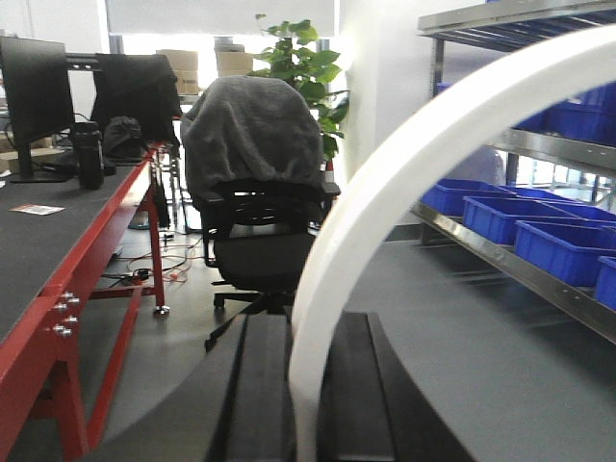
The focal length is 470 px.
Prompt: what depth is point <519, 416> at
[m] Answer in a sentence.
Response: Point <519, 416> has a depth from the camera of 1.671 meters.

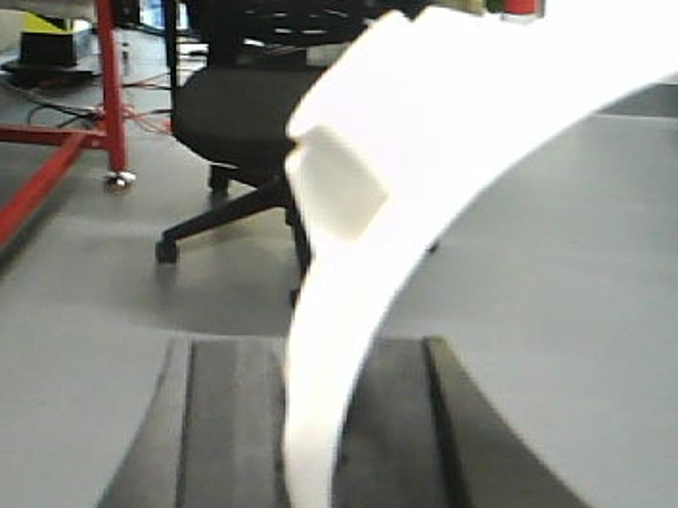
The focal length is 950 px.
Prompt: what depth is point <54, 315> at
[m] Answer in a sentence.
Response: Point <54, 315> has a depth from the camera of 1.992 meters.

